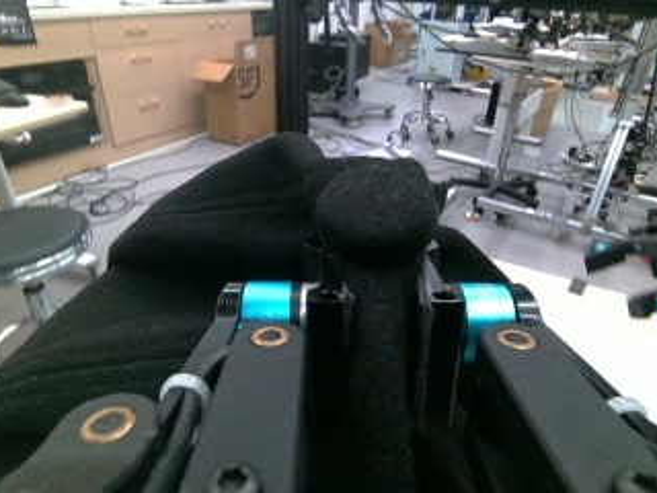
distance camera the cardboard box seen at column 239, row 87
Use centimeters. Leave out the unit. 287.1
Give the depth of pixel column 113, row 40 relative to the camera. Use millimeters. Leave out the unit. 2413
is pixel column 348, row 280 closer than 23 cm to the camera Yep.
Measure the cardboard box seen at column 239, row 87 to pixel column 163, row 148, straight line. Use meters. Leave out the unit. 0.636
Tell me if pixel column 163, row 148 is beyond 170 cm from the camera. Yep.
